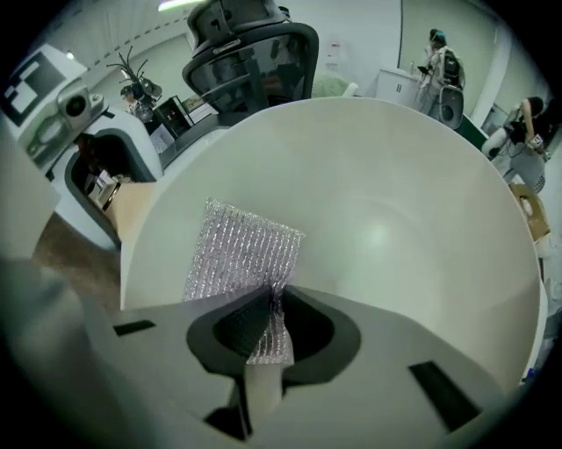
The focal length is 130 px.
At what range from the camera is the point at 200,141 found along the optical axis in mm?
371

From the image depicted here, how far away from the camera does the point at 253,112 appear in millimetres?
278

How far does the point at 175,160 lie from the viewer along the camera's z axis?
366 mm

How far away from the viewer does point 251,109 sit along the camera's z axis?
26.9cm

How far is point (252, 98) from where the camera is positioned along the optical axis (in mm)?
243

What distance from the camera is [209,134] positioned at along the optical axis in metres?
0.380

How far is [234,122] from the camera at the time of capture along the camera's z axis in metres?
0.368
